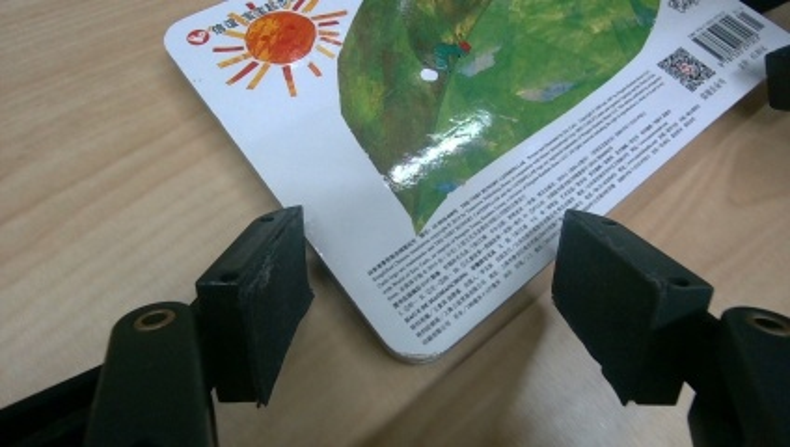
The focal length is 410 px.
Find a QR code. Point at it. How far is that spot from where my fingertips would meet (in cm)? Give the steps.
Where the fingertips would meet: at (431, 247), depth ≈ 11.2 cm
QR code: at (684, 67), depth ≈ 14.1 cm
Forward = object depth − fingertip depth = 14.1 − 11.2 = 2.9 cm
Right of the fingertips ≈ 9.2 cm
Down from the fingertips ≈ -6.2 cm
Distance = √(forward² + right² + down²) = √(2.9² + 9.2² + (-6.2)²) = 11.5 cm
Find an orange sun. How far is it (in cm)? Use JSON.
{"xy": [280, 36], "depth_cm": 13.4}
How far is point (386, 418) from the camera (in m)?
0.09
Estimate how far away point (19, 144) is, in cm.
11.4
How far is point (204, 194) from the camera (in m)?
0.11
